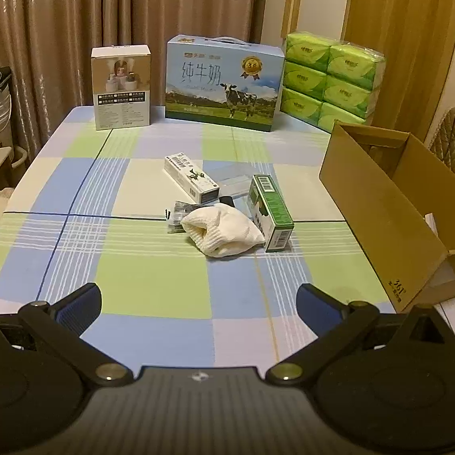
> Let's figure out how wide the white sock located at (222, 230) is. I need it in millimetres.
approx. 83 mm
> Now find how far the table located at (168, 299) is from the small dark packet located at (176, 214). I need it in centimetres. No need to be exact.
approx. 14 cm
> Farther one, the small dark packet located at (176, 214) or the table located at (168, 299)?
the small dark packet
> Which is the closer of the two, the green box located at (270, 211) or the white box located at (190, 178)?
the green box
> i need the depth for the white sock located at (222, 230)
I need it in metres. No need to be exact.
approx. 0.39 m
